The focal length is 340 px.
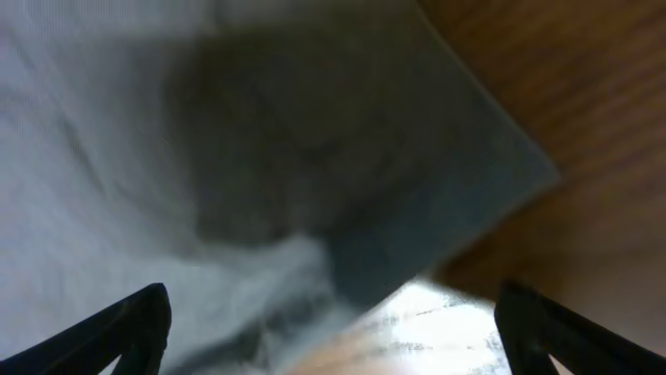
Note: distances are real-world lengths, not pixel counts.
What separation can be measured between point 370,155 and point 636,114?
2.66 inches

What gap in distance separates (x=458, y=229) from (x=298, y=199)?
0.053 metres

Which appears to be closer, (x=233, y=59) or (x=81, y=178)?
(x=233, y=59)

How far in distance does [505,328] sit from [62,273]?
0.633ft

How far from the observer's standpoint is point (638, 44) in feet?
0.263

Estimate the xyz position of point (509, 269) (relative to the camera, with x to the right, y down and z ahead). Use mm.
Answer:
(53, 25, 99)

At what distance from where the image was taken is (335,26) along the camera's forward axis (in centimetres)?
10.2

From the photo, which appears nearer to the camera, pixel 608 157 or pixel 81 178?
pixel 608 157

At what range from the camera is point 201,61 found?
11.9 cm

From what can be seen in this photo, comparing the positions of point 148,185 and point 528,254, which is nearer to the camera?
point 528,254

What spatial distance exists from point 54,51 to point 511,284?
0.627 feet

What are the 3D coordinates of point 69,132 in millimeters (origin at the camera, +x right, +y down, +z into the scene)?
(-113, -23, 145)

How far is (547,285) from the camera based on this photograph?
97 mm

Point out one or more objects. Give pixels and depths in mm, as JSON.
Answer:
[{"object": "cloth", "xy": [239, 156], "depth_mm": 121}]

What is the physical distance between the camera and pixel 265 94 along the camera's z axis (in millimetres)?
113

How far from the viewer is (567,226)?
3.63 inches

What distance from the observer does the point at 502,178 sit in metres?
0.095

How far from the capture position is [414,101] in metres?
0.099
